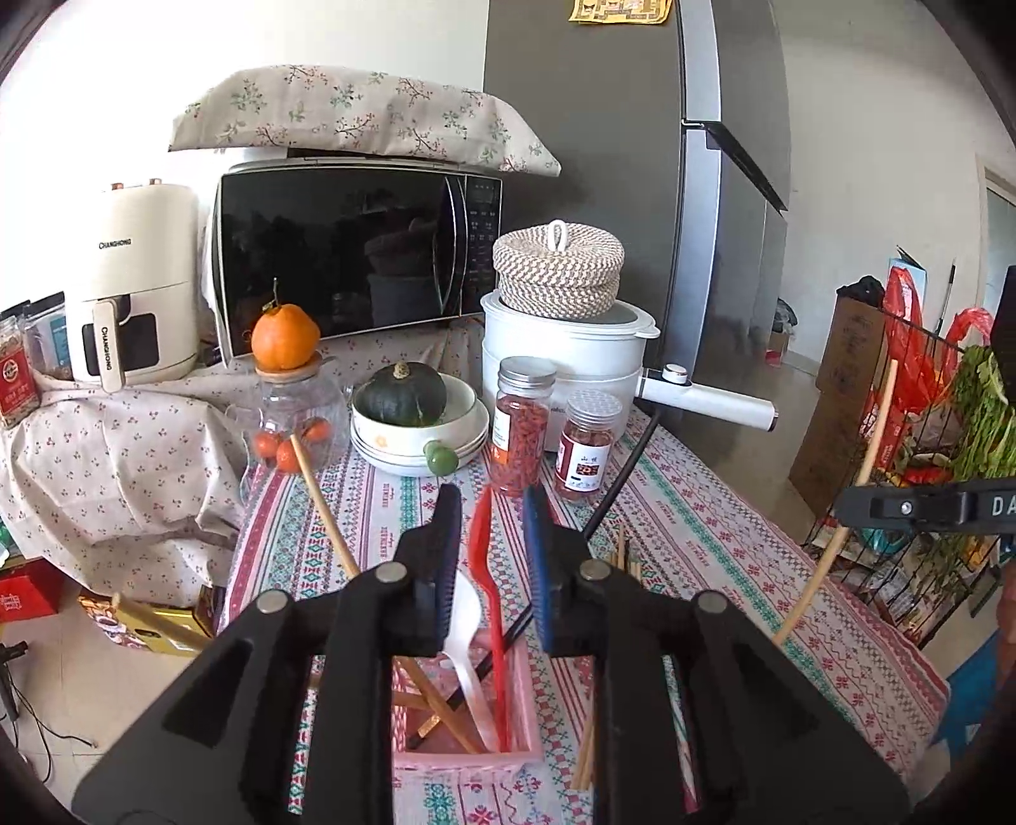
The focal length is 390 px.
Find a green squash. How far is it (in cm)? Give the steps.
Location: (404, 393)
Opposite edges: (357, 392), (446, 396)
Size in pixels = sqrt((446 - 357)^2 + (396 - 392)^2) = 89 px
True size: about 10.6 cm
Depth = focal length * true size / size in pixels = 390 * 10.6 / 89 = 46.4 cm
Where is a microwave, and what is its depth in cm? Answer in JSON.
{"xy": [365, 242], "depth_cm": 49.5}
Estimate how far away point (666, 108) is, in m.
0.48
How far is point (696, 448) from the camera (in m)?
0.79
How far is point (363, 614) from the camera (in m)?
0.06
